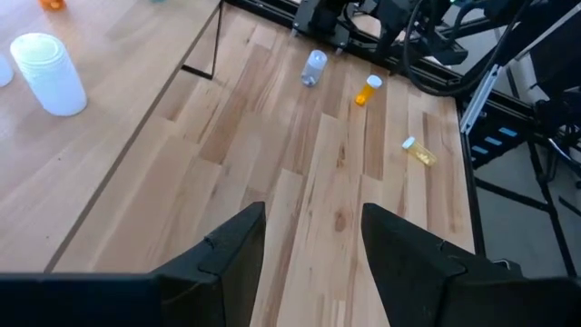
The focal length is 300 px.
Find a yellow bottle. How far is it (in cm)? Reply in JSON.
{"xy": [374, 83], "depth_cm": 56.2}
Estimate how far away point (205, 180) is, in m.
0.42
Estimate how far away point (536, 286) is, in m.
0.04
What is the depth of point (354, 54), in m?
0.66
